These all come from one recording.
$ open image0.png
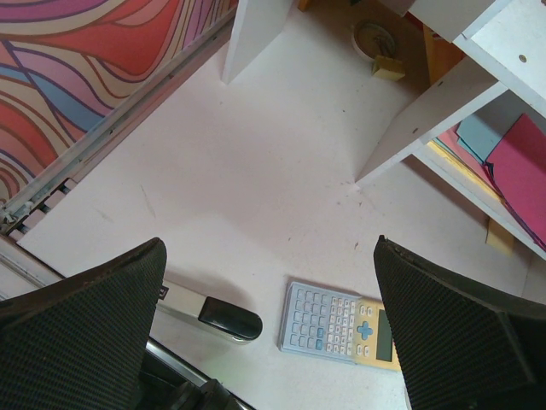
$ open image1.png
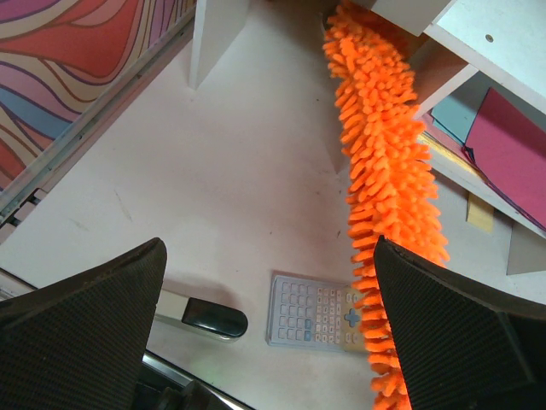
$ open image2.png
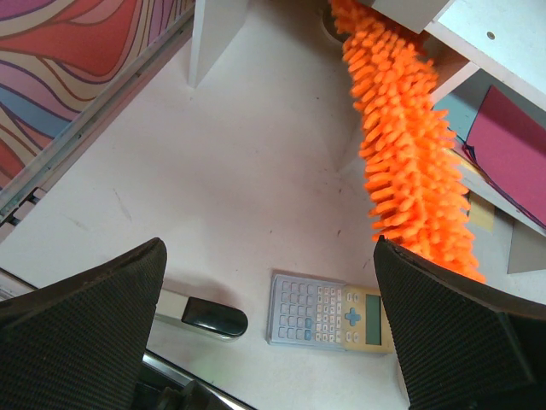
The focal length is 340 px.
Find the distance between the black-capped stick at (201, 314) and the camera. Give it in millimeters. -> 329
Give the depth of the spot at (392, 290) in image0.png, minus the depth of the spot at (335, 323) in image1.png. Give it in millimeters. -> -278
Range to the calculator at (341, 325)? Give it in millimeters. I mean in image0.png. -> 404
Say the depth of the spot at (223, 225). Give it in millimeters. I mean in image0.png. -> 418
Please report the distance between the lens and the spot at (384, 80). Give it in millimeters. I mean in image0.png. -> 582
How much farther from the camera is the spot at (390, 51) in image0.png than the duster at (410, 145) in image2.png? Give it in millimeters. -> 315
